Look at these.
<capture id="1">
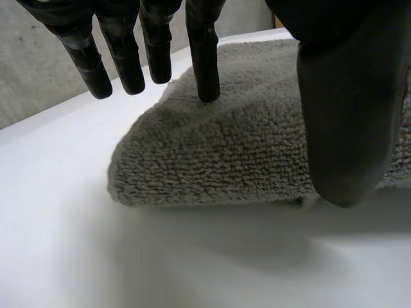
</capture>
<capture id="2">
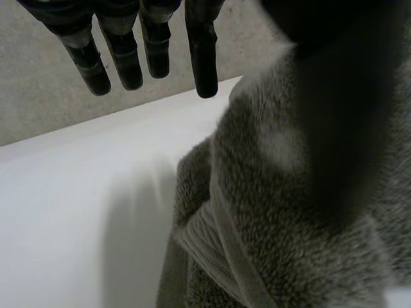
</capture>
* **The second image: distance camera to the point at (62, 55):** 51.6cm
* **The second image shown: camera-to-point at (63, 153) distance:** 42.8cm
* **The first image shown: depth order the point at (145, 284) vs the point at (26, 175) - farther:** the point at (26, 175)
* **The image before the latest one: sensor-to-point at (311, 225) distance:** 16.5cm
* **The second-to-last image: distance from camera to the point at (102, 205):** 23.0cm
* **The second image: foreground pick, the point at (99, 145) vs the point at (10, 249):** the point at (10, 249)
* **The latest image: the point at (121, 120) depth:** 51.5cm
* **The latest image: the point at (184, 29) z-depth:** 56.7cm
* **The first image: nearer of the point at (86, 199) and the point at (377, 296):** the point at (377, 296)
